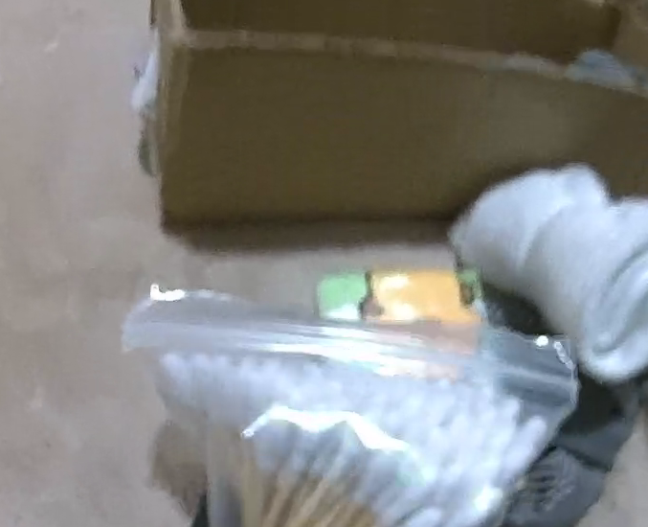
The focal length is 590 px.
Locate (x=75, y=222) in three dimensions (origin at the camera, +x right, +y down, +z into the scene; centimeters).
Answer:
(-8.2, -1.5, 18.2)

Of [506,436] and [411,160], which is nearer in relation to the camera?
[506,436]

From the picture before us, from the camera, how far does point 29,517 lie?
0.394 ft

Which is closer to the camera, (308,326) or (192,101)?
(308,326)

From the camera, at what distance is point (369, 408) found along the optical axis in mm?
97

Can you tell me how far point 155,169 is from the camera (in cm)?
20.3

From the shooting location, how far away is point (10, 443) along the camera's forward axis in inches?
5.14

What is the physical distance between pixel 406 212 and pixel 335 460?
5.03 inches

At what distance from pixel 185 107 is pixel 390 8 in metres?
0.159

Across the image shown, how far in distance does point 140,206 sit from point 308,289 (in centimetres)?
6.5

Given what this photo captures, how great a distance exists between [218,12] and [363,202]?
0.399 ft

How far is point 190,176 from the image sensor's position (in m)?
0.170

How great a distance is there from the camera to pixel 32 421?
13.6 cm

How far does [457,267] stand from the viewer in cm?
20.0

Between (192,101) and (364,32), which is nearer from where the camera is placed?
(192,101)

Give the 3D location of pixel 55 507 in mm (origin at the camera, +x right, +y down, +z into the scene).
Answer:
(-66, 57, 123)

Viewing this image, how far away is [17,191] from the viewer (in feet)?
0.619

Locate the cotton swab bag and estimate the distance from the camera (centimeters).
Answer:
(354, 503), 9.0 centimeters
